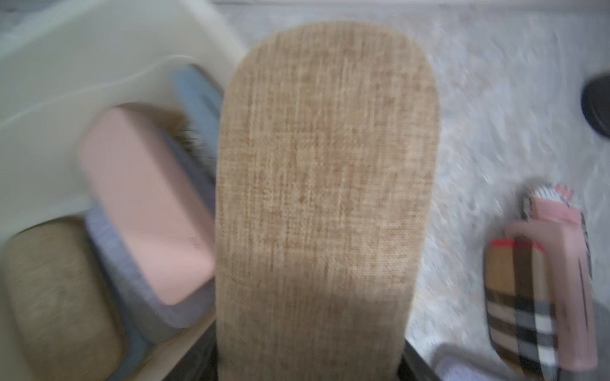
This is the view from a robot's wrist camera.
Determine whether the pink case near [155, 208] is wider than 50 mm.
Yes.
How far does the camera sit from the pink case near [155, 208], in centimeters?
17.8 cm.
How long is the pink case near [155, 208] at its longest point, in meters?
0.163 m.
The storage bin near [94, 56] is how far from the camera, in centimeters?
16.0 cm.
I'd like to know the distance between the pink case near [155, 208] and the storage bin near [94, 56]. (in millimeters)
114 mm.
